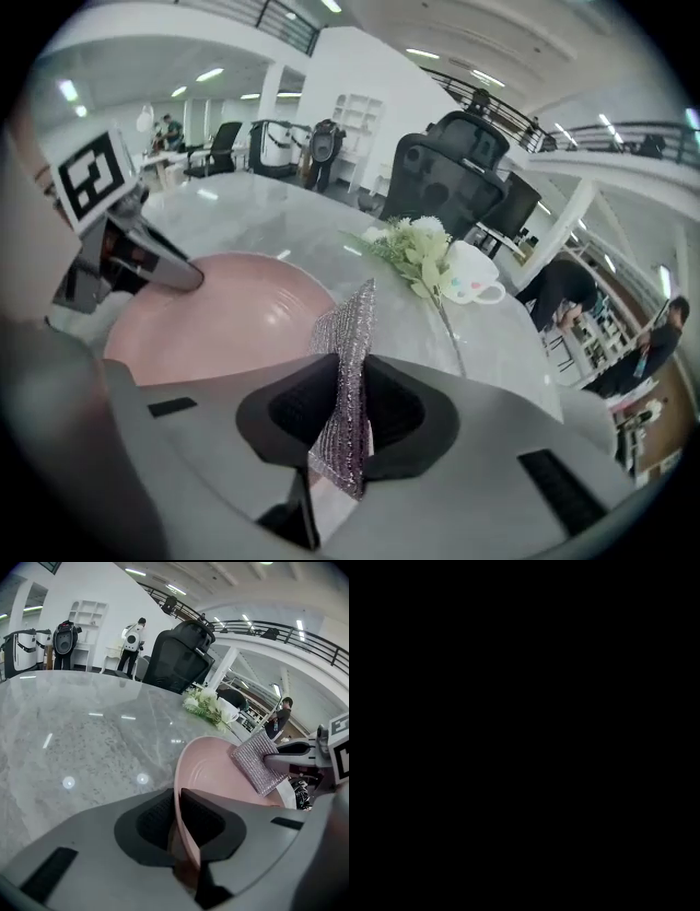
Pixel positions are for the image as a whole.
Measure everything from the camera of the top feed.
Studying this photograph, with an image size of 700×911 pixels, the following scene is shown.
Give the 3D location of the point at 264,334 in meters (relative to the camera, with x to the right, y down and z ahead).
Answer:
(-0.093, 0.065, 0.158)

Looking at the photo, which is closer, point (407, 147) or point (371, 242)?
point (371, 242)

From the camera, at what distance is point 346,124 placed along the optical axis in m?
2.549

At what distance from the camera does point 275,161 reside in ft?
8.581

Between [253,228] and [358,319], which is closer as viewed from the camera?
[358,319]

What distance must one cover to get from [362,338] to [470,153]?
685 millimetres

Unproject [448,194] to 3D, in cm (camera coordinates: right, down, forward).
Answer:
(39.4, -31.9, 58.2)

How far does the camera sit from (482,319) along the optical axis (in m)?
0.272

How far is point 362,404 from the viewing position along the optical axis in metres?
0.087

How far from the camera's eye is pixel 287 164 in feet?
9.429

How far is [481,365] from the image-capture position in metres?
0.195

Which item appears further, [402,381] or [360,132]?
[360,132]

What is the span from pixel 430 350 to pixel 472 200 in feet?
2.213

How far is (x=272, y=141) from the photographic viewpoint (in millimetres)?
2369

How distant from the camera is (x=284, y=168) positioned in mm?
2789

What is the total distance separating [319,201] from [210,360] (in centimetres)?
46.4

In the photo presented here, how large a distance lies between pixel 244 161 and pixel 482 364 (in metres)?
4.132

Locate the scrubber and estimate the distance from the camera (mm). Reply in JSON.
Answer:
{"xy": [348, 328], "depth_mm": 113}
